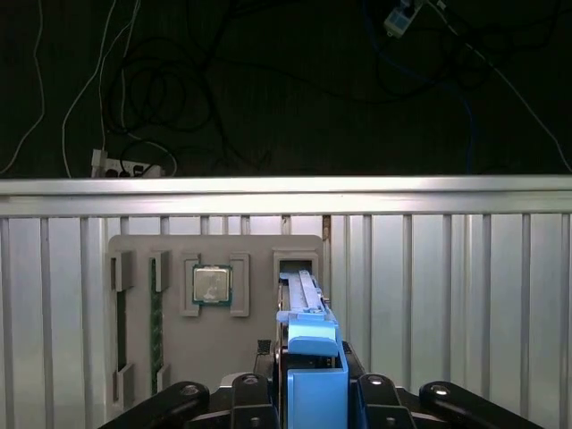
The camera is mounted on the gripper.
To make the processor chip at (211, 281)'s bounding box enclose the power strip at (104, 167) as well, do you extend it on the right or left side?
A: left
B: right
A
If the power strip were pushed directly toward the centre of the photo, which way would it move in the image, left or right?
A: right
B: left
A
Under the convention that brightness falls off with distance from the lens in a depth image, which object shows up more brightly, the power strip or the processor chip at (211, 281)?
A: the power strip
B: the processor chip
B
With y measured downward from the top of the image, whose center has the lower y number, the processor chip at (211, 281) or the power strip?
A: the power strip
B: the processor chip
A
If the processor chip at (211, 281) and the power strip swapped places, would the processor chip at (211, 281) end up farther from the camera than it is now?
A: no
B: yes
B
